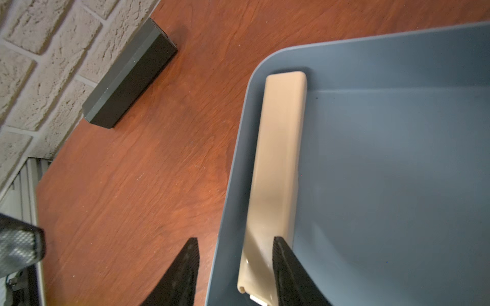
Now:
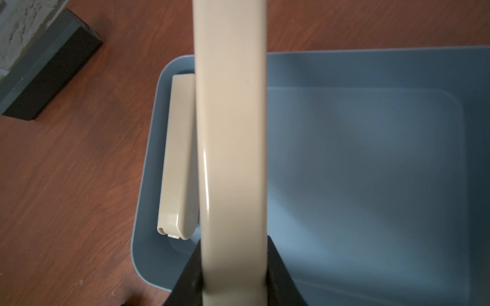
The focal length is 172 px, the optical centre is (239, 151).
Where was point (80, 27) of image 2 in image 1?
[160, 34]
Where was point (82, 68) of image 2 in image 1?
[157, 78]
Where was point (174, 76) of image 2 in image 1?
[268, 77]
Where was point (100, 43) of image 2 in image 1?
[176, 50]
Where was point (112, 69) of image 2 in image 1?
[185, 76]
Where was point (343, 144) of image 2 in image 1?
out of view
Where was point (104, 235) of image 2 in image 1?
[166, 263]
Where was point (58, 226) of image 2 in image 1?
[123, 240]
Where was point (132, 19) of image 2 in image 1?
[208, 23]
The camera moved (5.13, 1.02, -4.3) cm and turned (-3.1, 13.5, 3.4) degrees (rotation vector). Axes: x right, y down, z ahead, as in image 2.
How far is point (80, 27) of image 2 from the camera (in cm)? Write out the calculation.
Match in image 1: (160, 34)
Lens distortion: small, but non-square pixels can throw off triangulation
Estimated depth ≈ 21.5 cm
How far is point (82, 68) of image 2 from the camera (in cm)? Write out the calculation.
Match in image 1: (157, 78)
Lens distortion: small, but non-square pixels can throw off triangulation
Estimated depth ≈ 24.7 cm
